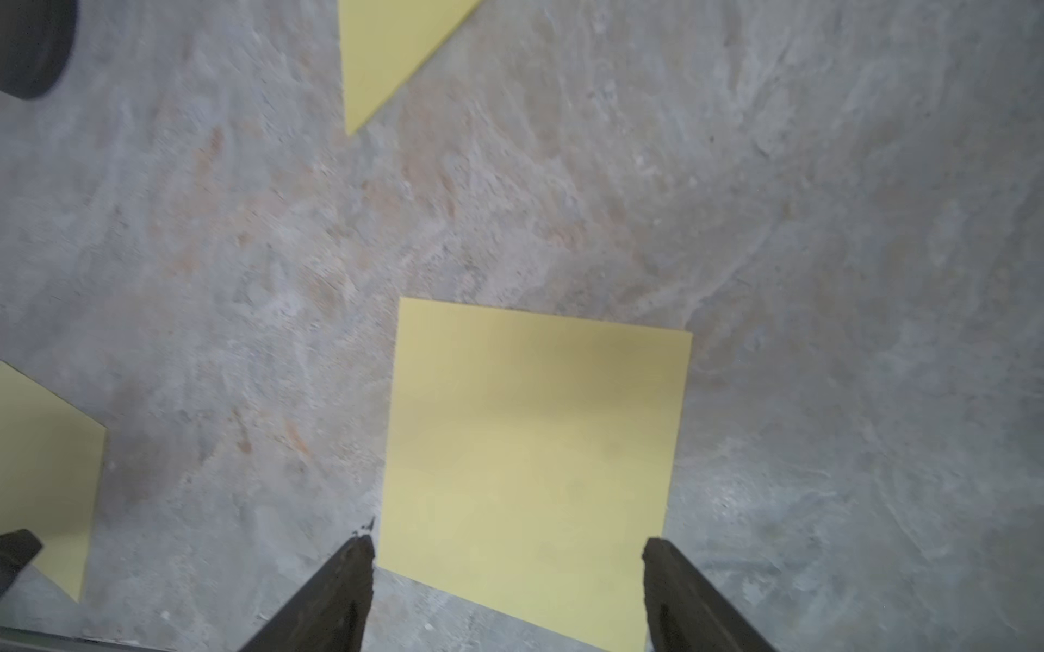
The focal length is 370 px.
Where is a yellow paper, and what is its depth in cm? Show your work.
Pixel: (538, 403)
Edges: (509, 614), (546, 315)
Apparent size = √((546 - 509)² + (614 - 315)²) = 301 px
Actual size ≈ 14.5 cm
Distance = focal length · actual size / apparent size = 370 · 14.5 / 301 = 17.8 cm
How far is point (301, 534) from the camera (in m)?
0.23
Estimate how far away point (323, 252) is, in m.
0.22
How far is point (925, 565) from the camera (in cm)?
14.2
